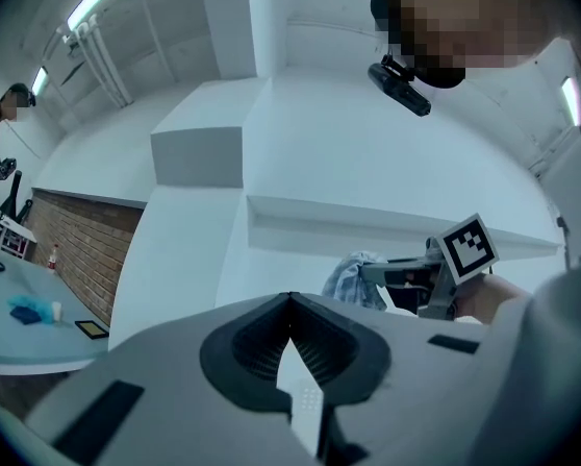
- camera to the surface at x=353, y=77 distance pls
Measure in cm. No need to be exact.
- 100 cm
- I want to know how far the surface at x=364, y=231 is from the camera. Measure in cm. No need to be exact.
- 64 cm
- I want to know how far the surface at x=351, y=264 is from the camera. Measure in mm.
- 236 mm
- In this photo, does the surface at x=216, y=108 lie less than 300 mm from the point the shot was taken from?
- no
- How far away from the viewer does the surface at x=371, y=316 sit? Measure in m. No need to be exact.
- 0.07 m
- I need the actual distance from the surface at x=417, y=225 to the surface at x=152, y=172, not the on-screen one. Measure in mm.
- 1284 mm
